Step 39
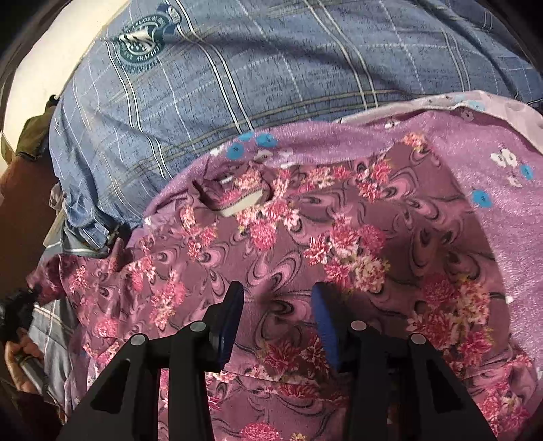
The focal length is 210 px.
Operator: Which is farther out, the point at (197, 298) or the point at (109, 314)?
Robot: the point at (109, 314)
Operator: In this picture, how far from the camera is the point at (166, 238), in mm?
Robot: 250 mm
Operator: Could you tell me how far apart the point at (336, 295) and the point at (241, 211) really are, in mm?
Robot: 140 mm
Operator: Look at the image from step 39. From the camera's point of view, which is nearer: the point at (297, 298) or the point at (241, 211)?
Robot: the point at (297, 298)
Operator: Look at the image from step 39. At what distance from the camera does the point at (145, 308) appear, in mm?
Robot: 190 mm
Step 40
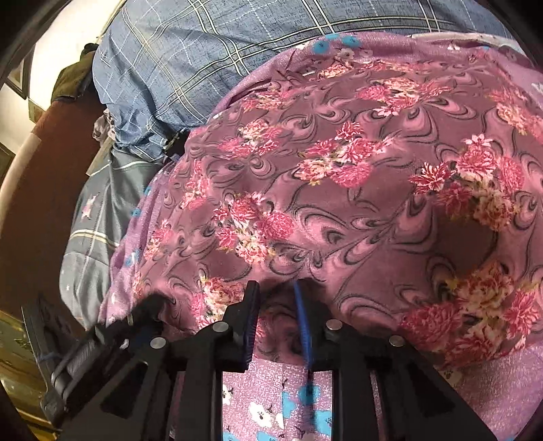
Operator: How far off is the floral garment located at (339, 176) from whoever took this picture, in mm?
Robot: 128 mm
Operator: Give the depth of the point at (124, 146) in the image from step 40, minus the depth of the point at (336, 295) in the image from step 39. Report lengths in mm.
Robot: 326 mm
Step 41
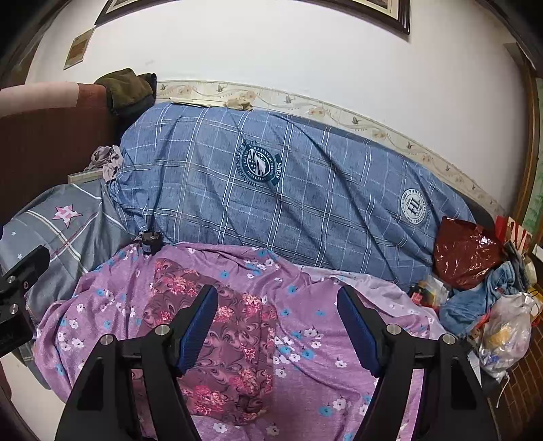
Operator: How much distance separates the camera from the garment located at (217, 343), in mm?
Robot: 325 mm
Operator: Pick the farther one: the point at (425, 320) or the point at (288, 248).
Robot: the point at (288, 248)
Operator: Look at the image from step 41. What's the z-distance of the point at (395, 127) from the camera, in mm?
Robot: 757 mm
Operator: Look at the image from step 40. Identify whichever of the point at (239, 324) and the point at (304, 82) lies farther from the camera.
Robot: the point at (304, 82)
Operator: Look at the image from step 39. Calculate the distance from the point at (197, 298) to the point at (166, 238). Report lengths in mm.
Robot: 124 mm
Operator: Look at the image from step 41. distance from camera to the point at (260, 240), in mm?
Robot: 612 mm
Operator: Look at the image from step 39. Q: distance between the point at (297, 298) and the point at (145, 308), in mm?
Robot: 177 mm
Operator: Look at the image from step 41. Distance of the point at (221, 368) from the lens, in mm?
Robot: 281 mm
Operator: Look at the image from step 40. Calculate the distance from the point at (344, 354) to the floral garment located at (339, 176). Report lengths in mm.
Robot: 105 mm
